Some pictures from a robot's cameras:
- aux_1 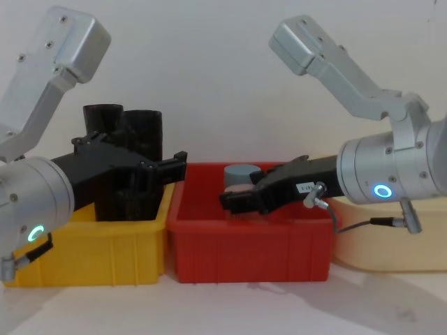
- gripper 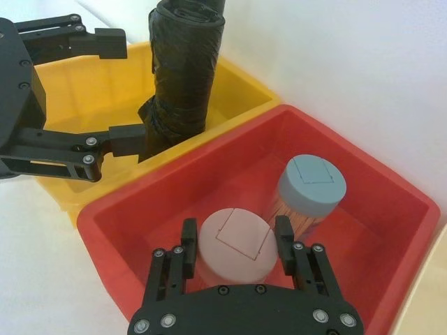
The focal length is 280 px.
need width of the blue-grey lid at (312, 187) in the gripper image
4.5 centimeters
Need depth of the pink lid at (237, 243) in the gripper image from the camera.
15.5 centimeters
